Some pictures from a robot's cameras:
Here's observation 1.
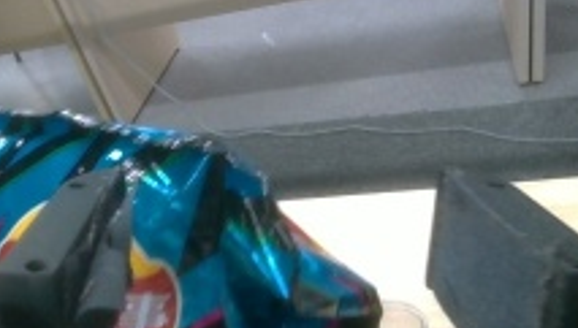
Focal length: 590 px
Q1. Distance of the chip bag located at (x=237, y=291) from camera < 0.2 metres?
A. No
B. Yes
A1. B

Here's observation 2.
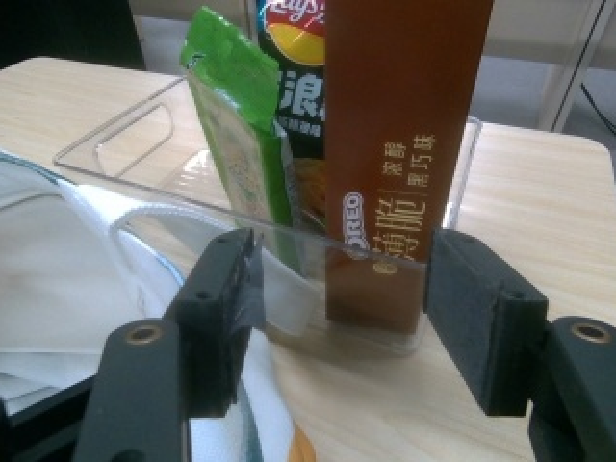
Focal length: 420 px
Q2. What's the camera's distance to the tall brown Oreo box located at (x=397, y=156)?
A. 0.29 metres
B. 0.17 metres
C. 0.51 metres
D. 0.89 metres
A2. B

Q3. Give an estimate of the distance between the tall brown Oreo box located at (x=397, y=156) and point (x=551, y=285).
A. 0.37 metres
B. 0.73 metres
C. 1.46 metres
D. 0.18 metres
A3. D

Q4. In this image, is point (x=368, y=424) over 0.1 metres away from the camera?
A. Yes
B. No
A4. A

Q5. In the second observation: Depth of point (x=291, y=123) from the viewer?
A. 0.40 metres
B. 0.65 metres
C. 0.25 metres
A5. C

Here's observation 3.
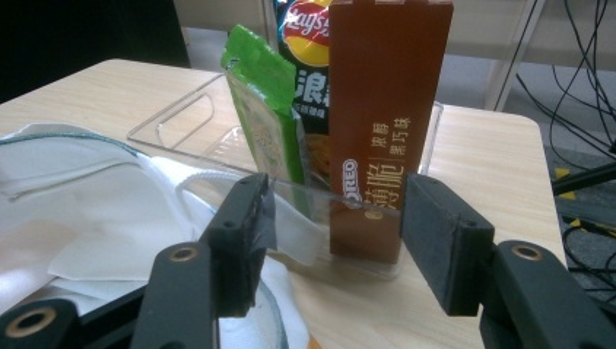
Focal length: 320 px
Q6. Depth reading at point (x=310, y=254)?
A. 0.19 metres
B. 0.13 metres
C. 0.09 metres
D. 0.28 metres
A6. A

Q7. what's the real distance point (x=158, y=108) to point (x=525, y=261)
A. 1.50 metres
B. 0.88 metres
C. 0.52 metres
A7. C

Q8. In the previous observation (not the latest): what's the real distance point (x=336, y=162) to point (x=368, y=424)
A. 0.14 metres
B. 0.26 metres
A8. A

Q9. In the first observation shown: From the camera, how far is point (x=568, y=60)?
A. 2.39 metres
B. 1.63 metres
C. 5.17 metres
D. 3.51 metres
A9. B

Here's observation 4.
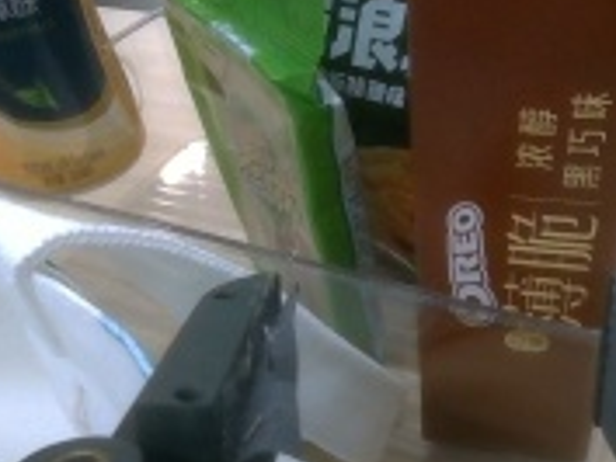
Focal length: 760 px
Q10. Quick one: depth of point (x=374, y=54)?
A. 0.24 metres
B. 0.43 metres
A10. A

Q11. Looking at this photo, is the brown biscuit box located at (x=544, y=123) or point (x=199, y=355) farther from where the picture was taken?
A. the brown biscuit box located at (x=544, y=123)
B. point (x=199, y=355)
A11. A

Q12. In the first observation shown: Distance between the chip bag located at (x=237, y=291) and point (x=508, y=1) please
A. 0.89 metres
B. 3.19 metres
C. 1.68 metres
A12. C

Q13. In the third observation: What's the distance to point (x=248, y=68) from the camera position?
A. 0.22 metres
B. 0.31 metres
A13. A

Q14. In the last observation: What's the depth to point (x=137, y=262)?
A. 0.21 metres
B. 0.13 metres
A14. B

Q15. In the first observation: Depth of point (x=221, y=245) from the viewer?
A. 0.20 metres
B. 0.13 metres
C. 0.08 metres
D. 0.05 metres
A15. B

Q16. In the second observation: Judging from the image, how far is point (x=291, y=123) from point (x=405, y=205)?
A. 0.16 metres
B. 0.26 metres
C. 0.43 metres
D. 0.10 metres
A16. D

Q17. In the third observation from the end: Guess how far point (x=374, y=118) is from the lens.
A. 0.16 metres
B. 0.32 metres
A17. A

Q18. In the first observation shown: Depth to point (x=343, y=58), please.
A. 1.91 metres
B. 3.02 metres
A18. A

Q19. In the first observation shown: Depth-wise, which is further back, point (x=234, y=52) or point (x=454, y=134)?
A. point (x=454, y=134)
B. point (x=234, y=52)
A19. B

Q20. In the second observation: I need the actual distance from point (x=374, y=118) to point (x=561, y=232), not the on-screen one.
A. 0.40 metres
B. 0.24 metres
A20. B

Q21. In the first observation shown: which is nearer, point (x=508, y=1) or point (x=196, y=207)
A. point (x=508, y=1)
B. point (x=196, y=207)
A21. B

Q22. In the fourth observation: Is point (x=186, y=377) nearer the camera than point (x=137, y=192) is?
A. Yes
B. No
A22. A

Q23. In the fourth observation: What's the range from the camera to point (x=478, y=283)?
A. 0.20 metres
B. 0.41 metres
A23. A

